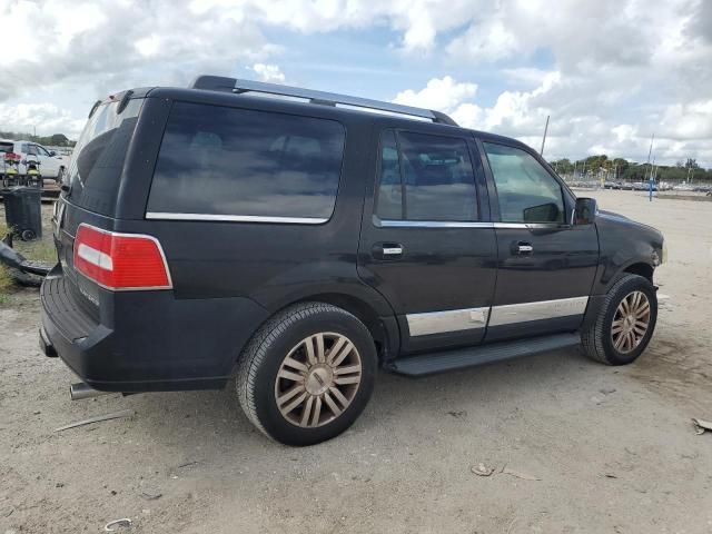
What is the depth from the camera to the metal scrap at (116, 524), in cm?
248.8
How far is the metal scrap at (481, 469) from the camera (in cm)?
307.9
